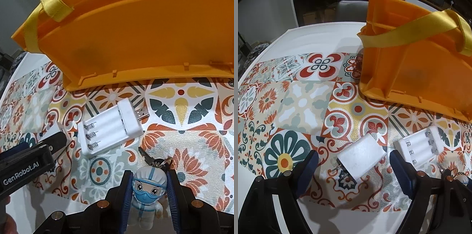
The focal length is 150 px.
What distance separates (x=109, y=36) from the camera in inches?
5.87

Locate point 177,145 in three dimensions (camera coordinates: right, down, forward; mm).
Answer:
(62, 29, 150)

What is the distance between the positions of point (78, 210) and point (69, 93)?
186 millimetres

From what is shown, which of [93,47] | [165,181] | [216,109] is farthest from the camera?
[93,47]

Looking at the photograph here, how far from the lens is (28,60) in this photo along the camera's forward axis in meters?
0.505

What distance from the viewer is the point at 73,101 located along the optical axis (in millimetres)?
249

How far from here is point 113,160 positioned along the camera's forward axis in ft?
0.568

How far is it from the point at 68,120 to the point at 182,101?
0.550 ft

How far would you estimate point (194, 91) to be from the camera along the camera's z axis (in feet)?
0.551

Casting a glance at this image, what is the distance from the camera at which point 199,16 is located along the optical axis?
10.0 centimetres

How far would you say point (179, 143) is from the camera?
15.0cm

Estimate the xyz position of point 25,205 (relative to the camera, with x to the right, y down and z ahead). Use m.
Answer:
(-0.178, 0.146, 0.211)

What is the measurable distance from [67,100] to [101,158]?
12.9 centimetres

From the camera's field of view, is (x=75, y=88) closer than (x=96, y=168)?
No

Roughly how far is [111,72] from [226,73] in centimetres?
15.2

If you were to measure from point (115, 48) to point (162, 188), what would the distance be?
15.3 cm

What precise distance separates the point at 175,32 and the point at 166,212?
6.96 inches

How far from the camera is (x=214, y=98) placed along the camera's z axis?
153 millimetres

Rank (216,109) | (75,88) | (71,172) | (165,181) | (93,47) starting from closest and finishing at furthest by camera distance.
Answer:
(165,181) → (216,109) → (93,47) → (71,172) → (75,88)

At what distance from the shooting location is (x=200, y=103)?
0.158 meters

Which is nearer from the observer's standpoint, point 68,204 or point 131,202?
point 131,202

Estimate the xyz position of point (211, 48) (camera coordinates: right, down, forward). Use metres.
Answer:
(0.096, -0.079, 0.134)

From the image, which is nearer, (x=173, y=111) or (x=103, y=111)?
(x=173, y=111)
